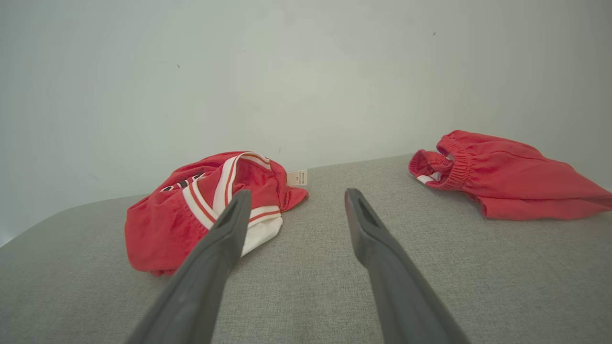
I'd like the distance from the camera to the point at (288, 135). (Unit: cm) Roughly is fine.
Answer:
roughly 61 centimetres
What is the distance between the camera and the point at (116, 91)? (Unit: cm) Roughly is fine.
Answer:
roughly 58 centimetres
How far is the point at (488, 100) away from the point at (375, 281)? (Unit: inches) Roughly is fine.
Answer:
roughly 26 inches
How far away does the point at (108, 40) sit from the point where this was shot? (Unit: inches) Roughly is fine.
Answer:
roughly 21 inches
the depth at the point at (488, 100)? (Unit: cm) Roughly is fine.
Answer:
roughly 55 centimetres
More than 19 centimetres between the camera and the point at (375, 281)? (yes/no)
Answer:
no
